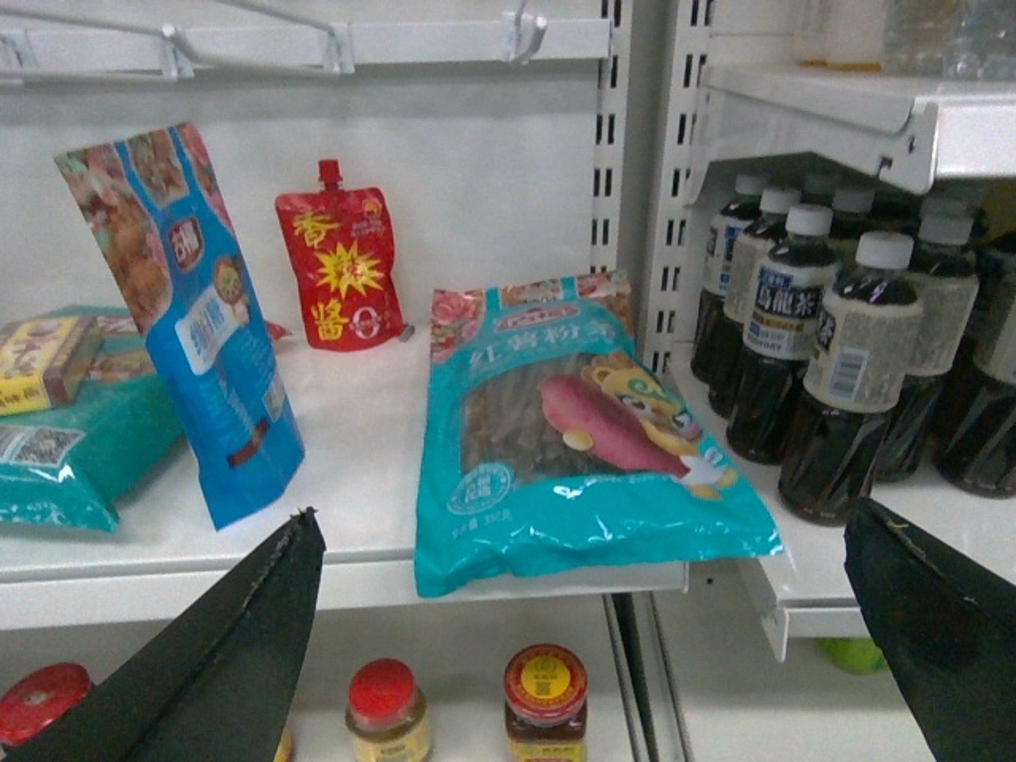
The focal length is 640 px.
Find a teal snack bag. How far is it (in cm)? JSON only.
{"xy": [146, 189], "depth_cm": 33.7}
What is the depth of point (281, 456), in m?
0.44
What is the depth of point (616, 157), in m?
0.62
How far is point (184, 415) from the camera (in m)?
0.36
